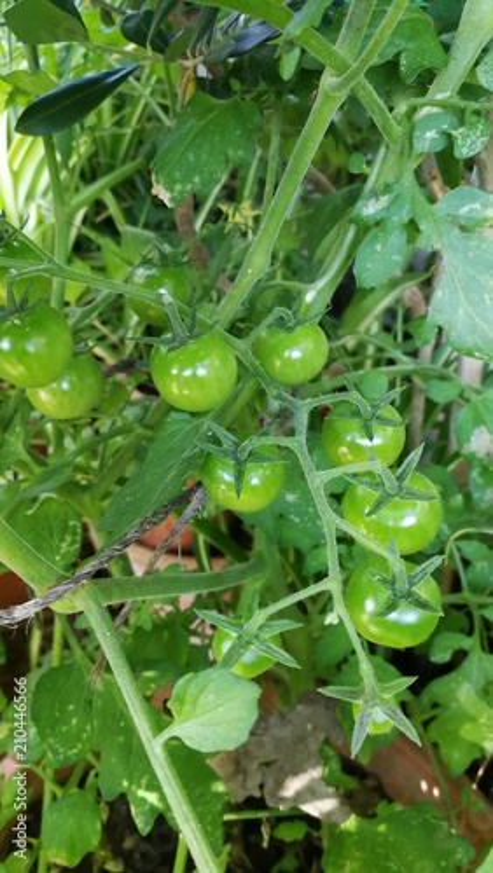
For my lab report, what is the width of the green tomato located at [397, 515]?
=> 0.026 metres
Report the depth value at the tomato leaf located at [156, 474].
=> 0.339 metres
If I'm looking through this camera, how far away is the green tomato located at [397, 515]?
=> 0.326 metres
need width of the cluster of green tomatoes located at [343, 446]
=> 0.075 metres
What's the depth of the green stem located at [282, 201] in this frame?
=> 0.337 metres
